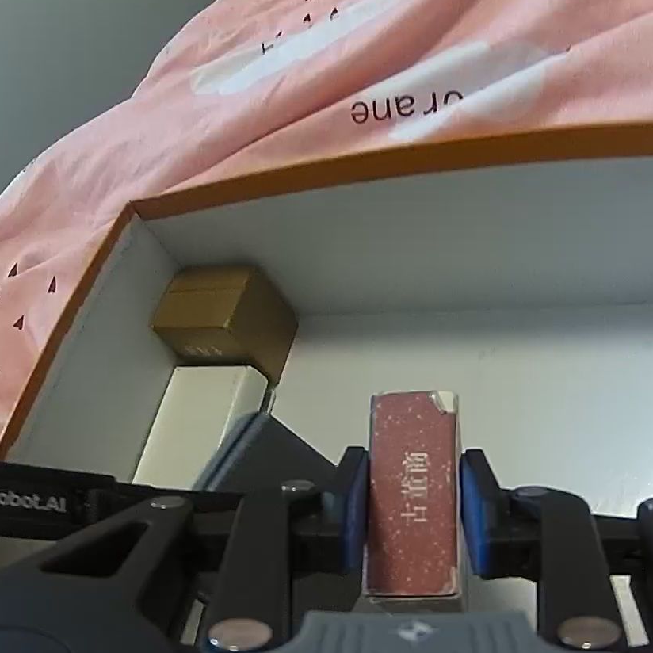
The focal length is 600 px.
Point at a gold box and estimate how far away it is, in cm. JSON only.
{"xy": [225, 315], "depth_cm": 29.6}
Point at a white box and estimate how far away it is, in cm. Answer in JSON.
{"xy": [205, 414], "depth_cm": 30.0}
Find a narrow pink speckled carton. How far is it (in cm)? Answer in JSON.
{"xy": [413, 494], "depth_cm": 11.7}
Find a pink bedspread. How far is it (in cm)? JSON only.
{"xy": [586, 26], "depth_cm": 36.4}
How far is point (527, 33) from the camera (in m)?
0.374
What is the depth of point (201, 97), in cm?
48.7
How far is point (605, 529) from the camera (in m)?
0.087
